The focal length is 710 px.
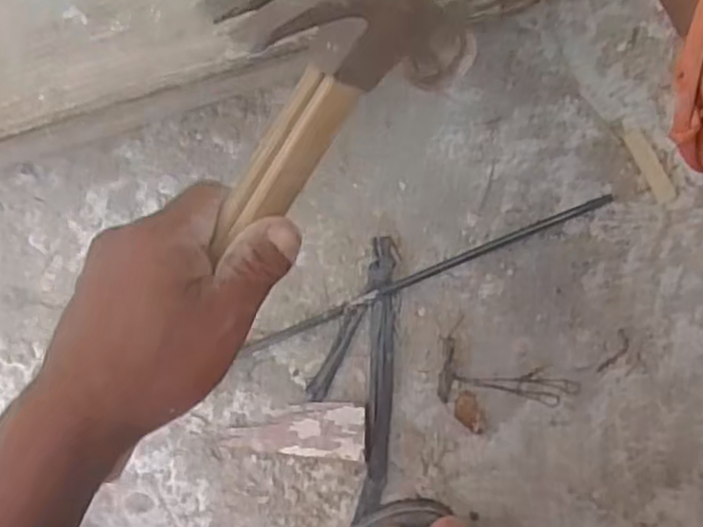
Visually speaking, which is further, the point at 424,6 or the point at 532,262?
the point at 532,262

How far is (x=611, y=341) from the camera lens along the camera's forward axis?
446 millimetres

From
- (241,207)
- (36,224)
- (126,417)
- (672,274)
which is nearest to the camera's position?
(126,417)

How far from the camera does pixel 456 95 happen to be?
433 millimetres

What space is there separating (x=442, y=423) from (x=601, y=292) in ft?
0.434

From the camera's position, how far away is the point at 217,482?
0.490m

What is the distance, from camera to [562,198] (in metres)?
0.436

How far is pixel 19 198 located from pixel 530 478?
1.266 feet

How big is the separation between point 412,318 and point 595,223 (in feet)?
0.421

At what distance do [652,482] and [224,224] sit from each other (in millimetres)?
332

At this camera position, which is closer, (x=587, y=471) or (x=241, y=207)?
(x=241, y=207)

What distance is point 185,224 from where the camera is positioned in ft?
0.925

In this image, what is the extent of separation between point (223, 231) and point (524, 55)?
232mm

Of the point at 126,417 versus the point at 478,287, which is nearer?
the point at 126,417

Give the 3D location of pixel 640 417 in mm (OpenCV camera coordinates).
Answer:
(185, 98, 451)

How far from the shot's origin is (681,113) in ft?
0.859

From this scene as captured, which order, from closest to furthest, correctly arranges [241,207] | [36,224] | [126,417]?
[126,417]
[241,207]
[36,224]

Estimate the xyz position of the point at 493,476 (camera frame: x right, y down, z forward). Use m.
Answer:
(0.094, 0.141, 0.469)

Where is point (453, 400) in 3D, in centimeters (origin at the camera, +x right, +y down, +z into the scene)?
(6.6, 8.9, 46.2)

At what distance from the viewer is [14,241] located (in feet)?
1.585

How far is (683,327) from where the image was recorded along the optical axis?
44.0cm

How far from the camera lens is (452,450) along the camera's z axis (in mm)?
469

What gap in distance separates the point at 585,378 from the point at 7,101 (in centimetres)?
36.8
